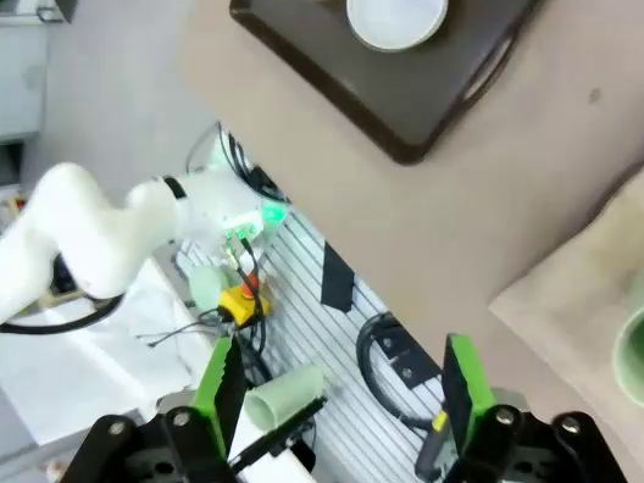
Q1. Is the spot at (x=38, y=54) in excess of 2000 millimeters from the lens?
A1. yes

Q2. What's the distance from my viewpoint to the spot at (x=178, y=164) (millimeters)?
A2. 2232 millimeters

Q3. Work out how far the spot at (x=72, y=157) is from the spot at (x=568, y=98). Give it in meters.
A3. 3.641 meters

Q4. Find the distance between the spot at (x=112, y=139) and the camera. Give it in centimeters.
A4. 266.4 centimeters

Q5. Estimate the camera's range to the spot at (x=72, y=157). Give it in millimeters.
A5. 3169 millimeters

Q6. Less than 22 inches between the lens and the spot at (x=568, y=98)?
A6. yes

